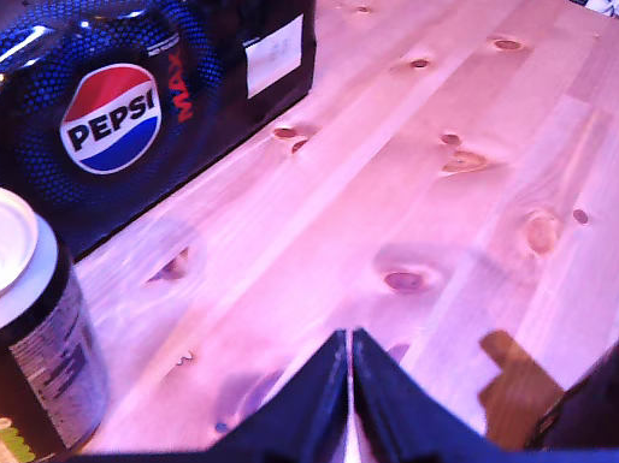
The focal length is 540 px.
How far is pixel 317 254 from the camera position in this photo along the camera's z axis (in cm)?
33.0

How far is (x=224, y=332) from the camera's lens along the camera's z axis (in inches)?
11.36

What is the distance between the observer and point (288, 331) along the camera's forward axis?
0.293 m

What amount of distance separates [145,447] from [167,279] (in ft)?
0.301

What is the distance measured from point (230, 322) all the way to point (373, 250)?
0.100 metres

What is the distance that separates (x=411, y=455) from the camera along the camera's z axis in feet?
0.249

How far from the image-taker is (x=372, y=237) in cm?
34.4

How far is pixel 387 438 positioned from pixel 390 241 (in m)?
0.264

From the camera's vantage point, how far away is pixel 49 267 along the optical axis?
0.181 m

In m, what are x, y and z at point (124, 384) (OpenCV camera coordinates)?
(-0.088, 0.073, 0.265)

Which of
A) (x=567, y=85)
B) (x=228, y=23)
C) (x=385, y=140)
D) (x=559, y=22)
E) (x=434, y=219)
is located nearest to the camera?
(x=228, y=23)

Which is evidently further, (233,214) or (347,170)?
(347,170)

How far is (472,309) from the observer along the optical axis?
315mm

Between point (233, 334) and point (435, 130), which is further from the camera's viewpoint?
point (435, 130)

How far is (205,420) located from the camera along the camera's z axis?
25.7 cm

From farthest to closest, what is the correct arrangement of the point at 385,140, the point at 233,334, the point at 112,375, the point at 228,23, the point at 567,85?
1. the point at 567,85
2. the point at 385,140
3. the point at 228,23
4. the point at 233,334
5. the point at 112,375

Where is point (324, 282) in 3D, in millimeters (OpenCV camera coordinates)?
(9, 30, 317)

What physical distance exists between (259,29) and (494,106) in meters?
0.221

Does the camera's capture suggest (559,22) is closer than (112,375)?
No

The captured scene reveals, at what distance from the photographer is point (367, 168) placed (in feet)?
1.269

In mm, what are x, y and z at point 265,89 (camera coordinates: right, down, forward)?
(-30, -98, 377)

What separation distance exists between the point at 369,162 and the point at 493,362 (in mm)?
166

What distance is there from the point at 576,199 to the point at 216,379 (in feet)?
0.932
